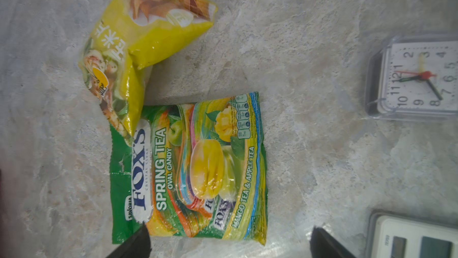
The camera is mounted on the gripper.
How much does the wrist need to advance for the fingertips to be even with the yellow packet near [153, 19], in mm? I'd say 99 mm.
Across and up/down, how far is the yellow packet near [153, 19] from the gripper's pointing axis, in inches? Shift 2 in left and 4 in up.
